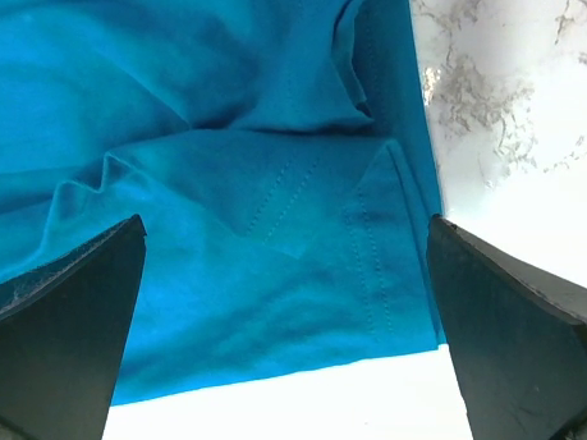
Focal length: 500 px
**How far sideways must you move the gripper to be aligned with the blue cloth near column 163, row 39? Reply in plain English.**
About 3.8 centimetres to the left.

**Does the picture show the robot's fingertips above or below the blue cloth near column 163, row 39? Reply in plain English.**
In the picture, the robot's fingertips are below the blue cloth near column 163, row 39.

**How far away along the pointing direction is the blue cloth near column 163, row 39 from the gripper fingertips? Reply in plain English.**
Around 5.2 centimetres to go.

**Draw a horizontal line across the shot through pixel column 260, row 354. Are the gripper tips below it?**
No.

